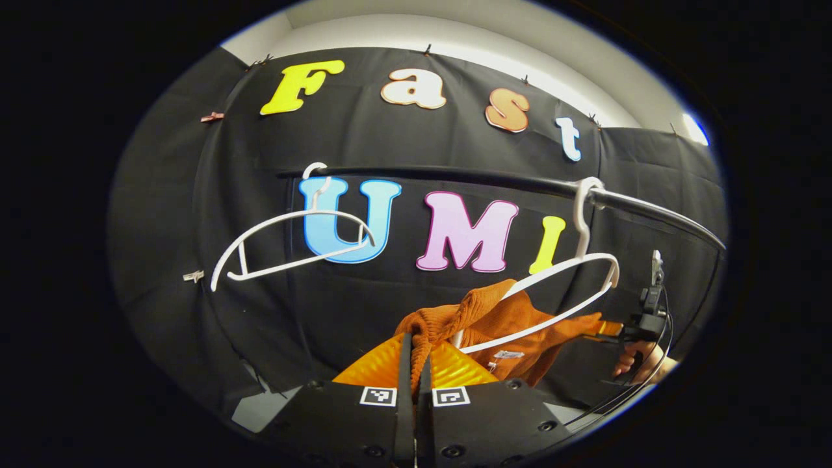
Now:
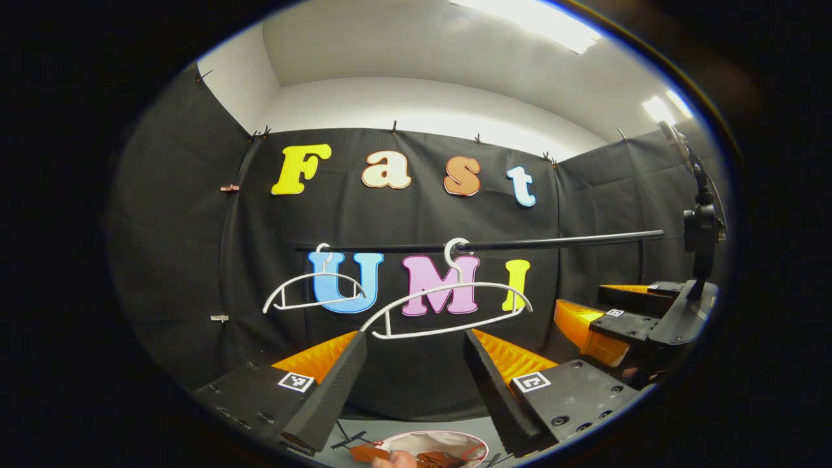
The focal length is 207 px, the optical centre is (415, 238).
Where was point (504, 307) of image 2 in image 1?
[531, 269]
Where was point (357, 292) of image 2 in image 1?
[363, 236]
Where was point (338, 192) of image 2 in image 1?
[348, 107]
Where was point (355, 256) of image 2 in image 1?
[362, 185]
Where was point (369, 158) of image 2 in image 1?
[393, 74]
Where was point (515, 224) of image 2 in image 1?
[558, 176]
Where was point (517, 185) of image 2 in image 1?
[565, 135]
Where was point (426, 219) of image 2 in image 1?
[460, 147]
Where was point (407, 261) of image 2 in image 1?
[431, 198]
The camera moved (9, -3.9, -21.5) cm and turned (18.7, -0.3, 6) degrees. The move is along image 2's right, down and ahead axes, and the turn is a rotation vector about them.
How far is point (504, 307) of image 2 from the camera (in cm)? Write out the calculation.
Same point in image 1: (531, 269)
Lens distortion: too large to triangulate
Depth ≈ 92.3 cm
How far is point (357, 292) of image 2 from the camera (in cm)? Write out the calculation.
Same point in image 1: (363, 236)
Lens distortion: too large to triangulate
Depth ≈ 81.9 cm
